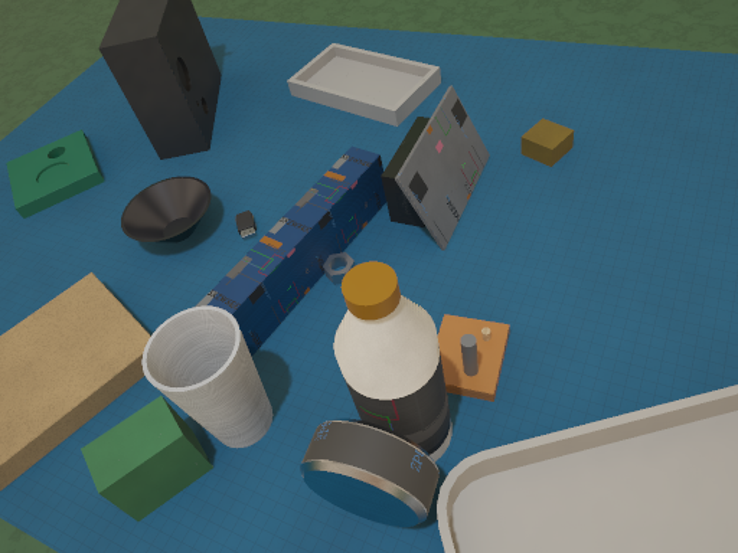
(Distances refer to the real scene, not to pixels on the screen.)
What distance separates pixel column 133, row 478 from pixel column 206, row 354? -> 3.8 inches.
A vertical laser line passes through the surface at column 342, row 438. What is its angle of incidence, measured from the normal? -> 15 deg.
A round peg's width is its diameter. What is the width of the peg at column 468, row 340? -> 0.4 inches.
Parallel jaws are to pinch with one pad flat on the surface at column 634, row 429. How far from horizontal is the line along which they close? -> 1 deg.
